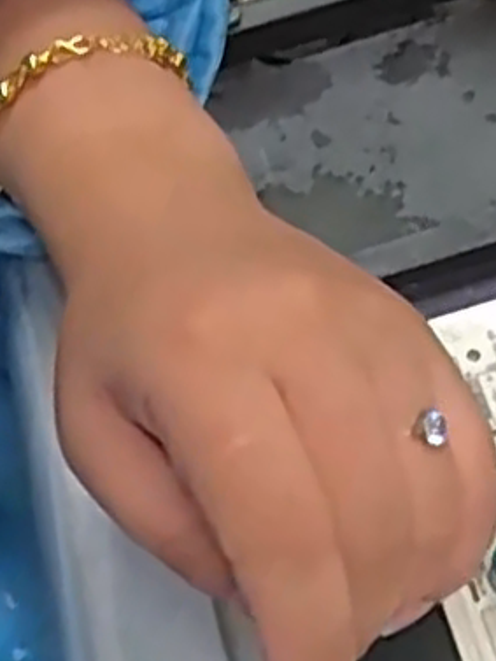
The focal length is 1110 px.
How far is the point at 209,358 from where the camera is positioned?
0.18 m

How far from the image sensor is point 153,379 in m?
0.19

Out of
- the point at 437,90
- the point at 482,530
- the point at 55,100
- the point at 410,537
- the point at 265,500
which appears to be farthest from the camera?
the point at 437,90

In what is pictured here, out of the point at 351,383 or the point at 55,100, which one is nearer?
the point at 351,383

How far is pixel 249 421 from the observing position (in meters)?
0.18

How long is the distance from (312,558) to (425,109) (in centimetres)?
29.5

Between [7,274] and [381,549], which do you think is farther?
[7,274]

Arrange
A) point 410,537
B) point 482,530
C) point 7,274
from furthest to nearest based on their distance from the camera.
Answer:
point 7,274, point 482,530, point 410,537

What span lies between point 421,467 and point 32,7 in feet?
0.49

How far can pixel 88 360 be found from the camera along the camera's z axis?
20.2 cm

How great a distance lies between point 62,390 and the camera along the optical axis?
21.2 centimetres

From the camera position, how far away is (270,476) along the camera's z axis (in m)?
0.18

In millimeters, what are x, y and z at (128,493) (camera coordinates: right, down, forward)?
(-21, 29, 204)

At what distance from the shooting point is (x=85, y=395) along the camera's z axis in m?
0.21

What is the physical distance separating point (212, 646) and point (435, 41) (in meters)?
0.28

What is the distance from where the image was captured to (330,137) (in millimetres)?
439

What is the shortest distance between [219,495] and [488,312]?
0.416ft

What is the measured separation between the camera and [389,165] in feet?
1.40

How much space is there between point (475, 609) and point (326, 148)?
229mm

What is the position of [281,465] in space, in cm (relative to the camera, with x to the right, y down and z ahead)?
(0.5, 2.1, 17.9)

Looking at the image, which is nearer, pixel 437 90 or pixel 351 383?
pixel 351 383

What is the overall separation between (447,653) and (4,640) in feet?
0.45

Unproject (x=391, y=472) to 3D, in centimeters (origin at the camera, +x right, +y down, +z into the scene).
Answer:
(2.5, 2.4, 19.5)
